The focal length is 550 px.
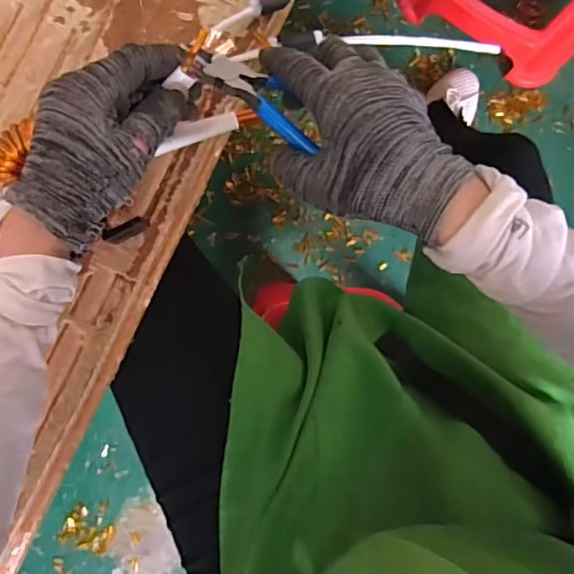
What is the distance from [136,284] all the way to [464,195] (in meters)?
0.25

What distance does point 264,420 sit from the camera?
1.558 ft

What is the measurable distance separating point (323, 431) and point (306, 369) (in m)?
0.07

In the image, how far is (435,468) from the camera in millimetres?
439

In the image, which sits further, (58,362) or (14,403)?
(58,362)

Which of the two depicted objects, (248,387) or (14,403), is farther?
(248,387)

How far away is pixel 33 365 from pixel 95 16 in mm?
270

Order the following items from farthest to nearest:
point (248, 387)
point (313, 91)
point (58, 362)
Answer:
1. point (248, 387)
2. point (58, 362)
3. point (313, 91)

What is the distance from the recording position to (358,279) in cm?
111.9

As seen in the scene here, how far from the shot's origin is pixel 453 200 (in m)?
0.28

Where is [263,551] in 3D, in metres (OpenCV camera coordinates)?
(-0.019, 0.196, 0.449)

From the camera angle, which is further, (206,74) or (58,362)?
(58,362)

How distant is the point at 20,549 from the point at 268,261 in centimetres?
76.4

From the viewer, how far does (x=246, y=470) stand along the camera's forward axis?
0.47 metres

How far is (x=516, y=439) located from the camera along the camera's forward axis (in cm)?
48.0

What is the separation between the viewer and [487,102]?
1.11 m

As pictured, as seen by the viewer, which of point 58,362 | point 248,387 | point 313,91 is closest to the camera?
point 313,91

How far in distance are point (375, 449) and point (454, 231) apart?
240 mm

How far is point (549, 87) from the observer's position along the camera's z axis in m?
1.11

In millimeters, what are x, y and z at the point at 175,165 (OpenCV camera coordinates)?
(-86, -95, 410)

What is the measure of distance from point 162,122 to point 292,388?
11.22 inches

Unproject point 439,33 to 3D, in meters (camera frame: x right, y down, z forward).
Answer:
(0.321, -0.538, 1.091)

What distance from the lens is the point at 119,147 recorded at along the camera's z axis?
0.29m
